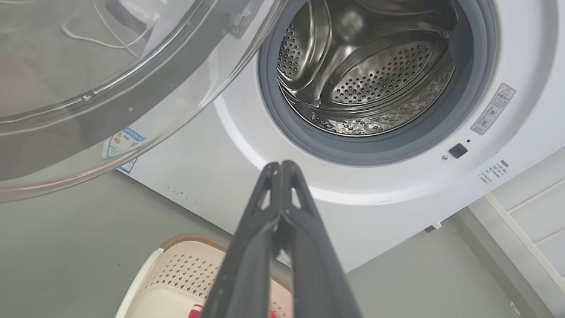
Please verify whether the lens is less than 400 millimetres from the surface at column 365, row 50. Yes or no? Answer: no
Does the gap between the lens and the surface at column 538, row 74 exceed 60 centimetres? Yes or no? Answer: no
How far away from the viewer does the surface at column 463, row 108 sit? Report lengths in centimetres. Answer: 45.1 centimetres
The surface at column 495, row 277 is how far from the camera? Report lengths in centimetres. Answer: 152.9 centimetres
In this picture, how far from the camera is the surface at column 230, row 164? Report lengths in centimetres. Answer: 55.4 centimetres
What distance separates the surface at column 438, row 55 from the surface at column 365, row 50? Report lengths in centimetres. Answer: 19.2 centimetres
